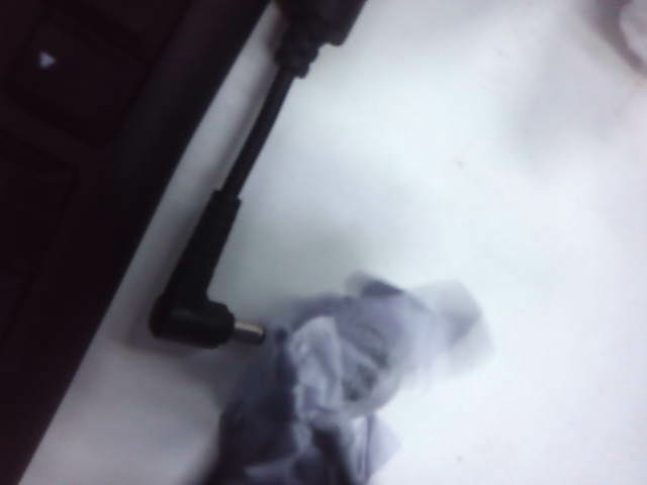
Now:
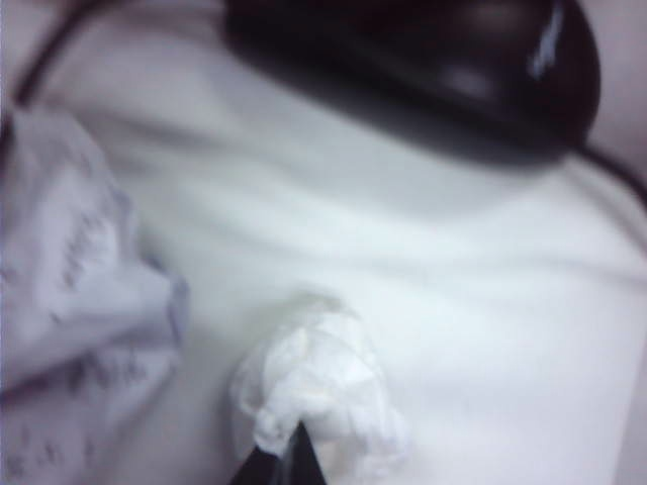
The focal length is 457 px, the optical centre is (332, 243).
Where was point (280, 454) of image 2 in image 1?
on the gripper
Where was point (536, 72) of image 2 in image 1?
out of view
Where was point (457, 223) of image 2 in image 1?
out of view
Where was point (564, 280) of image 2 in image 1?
out of view
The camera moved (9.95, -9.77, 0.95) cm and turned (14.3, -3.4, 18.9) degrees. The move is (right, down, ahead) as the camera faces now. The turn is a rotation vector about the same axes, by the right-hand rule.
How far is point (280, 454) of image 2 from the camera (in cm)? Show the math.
In image 1: it moves with the camera, so can't triangulate
Estimated depth ~ 8.7 cm
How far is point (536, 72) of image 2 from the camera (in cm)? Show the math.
In image 1: out of view, so can't triangulate
Estimated depth ~ 10.8 cm
